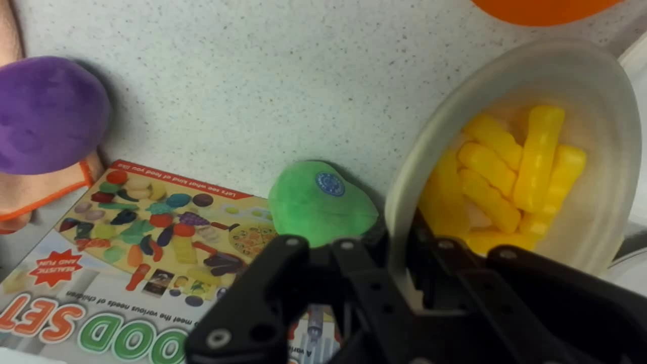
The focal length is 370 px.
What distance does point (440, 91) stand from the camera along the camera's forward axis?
0.794ft

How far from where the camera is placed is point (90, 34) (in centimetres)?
25.1

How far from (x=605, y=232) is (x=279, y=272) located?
0.18m

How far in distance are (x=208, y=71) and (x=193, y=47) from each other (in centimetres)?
1.8

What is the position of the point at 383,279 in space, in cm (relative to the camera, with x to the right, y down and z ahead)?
(1.6, 2.6, 10.0)

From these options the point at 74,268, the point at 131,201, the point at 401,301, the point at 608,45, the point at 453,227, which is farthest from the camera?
the point at 131,201

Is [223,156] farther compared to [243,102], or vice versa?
[223,156]

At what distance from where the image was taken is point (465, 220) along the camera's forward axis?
0.18m

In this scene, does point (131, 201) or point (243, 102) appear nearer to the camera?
point (243, 102)

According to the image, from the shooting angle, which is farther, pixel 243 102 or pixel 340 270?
pixel 243 102

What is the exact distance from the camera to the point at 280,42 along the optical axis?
9.32 inches

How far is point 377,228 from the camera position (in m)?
0.15

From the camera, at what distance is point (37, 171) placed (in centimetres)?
25.4

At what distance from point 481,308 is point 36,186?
400mm

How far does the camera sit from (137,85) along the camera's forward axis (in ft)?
0.90

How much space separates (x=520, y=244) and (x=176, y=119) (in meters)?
0.25

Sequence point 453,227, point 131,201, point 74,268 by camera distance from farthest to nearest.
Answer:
point 131,201 → point 74,268 → point 453,227

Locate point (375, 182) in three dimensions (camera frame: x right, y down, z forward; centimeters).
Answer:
(4.1, 0.0, 30.0)

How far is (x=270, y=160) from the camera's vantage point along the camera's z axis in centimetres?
30.1

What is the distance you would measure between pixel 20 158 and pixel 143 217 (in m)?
0.08

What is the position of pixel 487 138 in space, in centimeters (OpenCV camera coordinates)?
(7.5, -2.1, 17.2)

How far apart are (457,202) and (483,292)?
0.09 m

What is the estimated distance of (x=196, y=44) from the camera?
0.806 feet
